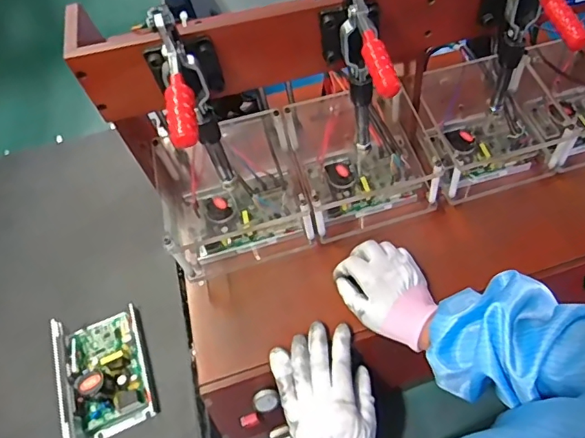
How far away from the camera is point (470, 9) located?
1.455ft

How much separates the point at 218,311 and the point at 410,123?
324 millimetres

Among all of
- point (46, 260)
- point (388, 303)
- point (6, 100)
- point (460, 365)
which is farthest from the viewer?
point (6, 100)

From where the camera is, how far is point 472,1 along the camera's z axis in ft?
1.43

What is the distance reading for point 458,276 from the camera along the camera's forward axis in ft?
1.87

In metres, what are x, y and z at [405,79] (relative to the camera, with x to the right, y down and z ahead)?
(0.136, -0.167, 0.559)

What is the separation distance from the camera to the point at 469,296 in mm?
509

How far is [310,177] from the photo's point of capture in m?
0.61

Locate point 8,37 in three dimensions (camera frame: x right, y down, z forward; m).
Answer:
(-0.596, -0.394, 1.122)

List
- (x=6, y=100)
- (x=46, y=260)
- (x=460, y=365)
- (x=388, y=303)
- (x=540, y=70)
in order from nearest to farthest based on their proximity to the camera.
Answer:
1. (x=460, y=365)
2. (x=388, y=303)
3. (x=540, y=70)
4. (x=46, y=260)
5. (x=6, y=100)

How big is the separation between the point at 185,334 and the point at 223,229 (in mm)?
132

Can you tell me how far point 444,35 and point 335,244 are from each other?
0.899 ft

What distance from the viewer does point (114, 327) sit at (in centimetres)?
62.5

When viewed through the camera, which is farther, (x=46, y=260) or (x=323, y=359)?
(x=46, y=260)

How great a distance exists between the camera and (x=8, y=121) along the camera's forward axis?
97.5 centimetres

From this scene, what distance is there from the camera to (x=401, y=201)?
0.62 metres

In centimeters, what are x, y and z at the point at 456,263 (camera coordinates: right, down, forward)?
(20.2, 5.5, 58.2)

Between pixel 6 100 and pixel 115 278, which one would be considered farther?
pixel 6 100

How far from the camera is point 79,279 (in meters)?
0.66

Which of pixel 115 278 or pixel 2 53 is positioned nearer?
pixel 115 278

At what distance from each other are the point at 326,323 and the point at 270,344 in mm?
68

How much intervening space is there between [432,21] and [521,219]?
34.8cm

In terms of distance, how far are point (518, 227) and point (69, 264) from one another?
0.60 meters
